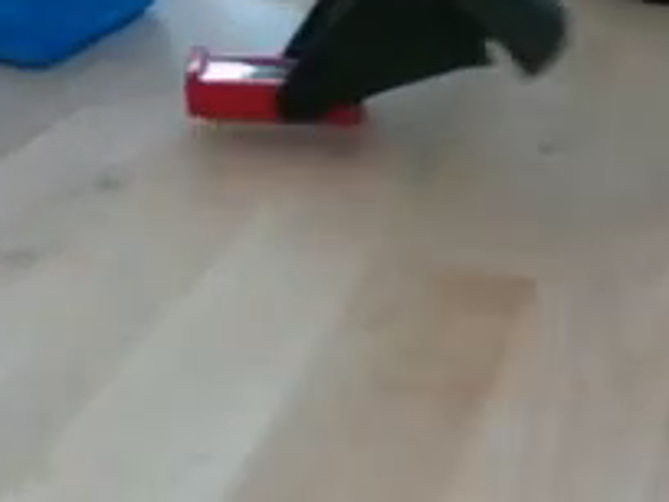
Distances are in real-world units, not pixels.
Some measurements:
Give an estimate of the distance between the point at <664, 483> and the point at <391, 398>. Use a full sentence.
The point at <391, 398> lies at a distance from the point at <664, 483> of about 7.2 centimetres.
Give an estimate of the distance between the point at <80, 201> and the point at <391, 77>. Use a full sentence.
The point at <391, 77> lies at a distance from the point at <80, 201> of about 10.8 centimetres.
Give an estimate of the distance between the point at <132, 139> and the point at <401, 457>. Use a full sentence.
The point at <401, 457> lies at a distance from the point at <132, 139> of about 19.8 centimetres.
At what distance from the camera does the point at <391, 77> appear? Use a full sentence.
The estimated depth of the point at <391, 77> from the camera is 36.7 centimetres.
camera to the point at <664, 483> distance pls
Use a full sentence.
The camera sees the point at <664, 483> at a depth of 23.5 centimetres.
